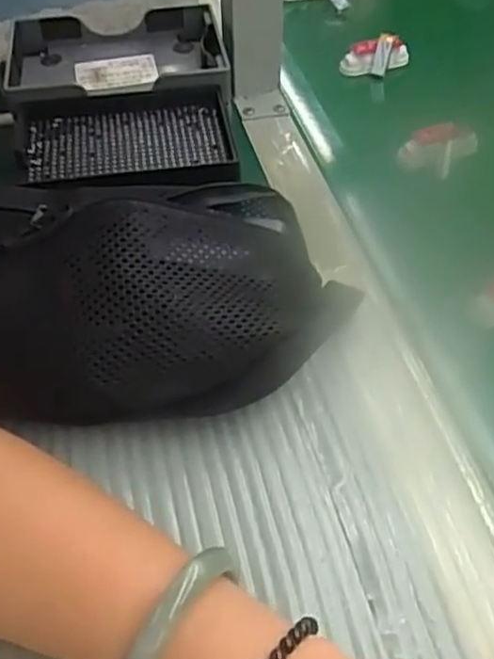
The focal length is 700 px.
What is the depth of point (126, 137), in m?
0.443
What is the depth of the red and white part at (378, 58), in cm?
60.2
